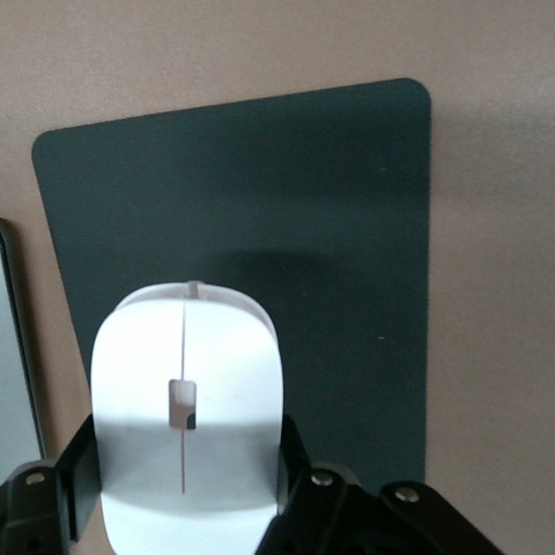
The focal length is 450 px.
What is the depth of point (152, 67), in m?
0.173
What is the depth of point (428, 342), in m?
0.197
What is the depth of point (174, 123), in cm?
17.8
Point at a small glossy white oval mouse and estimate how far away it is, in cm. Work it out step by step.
Location: (186, 376)
Edge pixels: (94, 418), (281, 418)
Size in pixels = 281 - 94 = 187 px
True size: about 5.4 cm
Depth = focal length * true size / size in pixels = 450 * 5.4 / 187 = 13.0 cm
